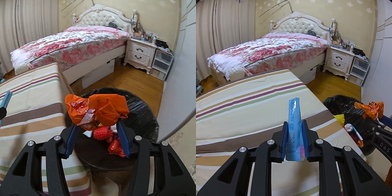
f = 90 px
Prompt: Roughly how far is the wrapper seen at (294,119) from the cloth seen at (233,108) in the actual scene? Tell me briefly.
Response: About 19.5 centimetres apart.

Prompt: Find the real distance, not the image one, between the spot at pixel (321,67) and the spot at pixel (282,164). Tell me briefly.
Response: Straight line: 188.6 centimetres.

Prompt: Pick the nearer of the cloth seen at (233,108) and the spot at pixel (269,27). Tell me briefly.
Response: Should be the cloth seen at (233,108).

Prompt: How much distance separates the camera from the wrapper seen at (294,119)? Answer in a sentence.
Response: It's roughly 11.8 centimetres from the lens.

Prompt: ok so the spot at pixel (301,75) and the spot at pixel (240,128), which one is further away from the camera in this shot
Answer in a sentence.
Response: The farther one is the spot at pixel (301,75).

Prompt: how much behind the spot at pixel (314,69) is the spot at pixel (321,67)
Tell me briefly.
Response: Around 37.2 centimetres, I think.

